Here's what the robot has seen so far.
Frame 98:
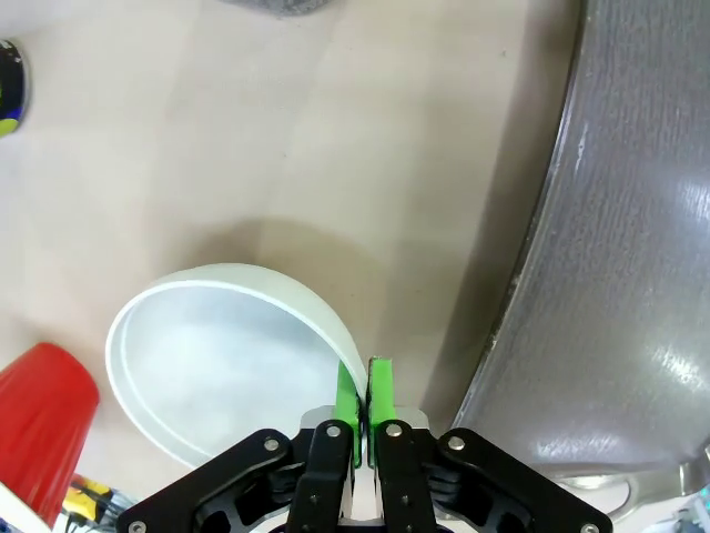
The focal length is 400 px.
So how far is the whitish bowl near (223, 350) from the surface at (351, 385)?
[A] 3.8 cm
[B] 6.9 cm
[B] 6.9 cm
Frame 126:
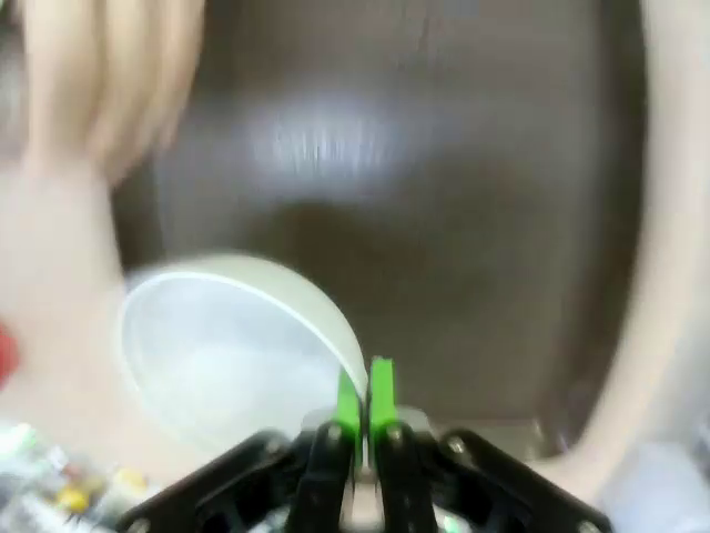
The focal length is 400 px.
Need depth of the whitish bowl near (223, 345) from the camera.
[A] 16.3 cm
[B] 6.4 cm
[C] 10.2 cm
[A] 16.3 cm
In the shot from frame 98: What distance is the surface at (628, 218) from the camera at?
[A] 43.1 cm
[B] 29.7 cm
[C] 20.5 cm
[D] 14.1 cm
[D] 14.1 cm
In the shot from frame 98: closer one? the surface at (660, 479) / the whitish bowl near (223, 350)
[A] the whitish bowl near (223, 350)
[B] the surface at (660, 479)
[A] the whitish bowl near (223, 350)
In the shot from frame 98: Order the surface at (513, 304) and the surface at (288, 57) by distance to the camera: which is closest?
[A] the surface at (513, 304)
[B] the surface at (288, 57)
[B] the surface at (288, 57)
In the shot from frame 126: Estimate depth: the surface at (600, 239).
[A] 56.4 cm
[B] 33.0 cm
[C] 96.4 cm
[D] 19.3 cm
[D] 19.3 cm
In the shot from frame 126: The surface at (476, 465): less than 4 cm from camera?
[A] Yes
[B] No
[B] No
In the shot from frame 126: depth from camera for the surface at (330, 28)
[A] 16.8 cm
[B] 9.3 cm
[A] 16.8 cm
